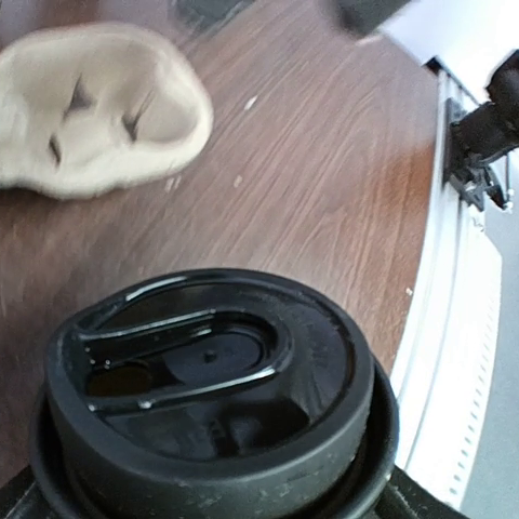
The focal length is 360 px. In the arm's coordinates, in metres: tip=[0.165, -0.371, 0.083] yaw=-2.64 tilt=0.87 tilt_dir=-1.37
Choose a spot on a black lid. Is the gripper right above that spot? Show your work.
Black lid: at (208, 391)
Spot straight below the gripper: (213, 458)
Offset right in the picture ≈ -0.012 m
Offset up in the picture ≈ 0.017 m
Picture right, in the arm's axes = (cos(yaw), sin(yaw)) = (cos(-2.64), sin(-2.64)) = (-0.877, -0.481)
Picture up, in the arm's axes = (-sin(yaw), cos(yaw)) = (0.481, -0.877)
Move = offset right × picture right + offset up × picture up = -0.012 × (-0.877, -0.481) + 0.017 × (0.481, -0.877) = (0.019, -0.009) m
Goal = tip + move = (0.165, -0.371) + (0.019, -0.009) = (0.184, -0.380) m
Length of the move = √(0.019² + (-0.009)²) = 0.021 m
Lined up (within 0.02 m)? 0.021 ≥ 0.02, so no
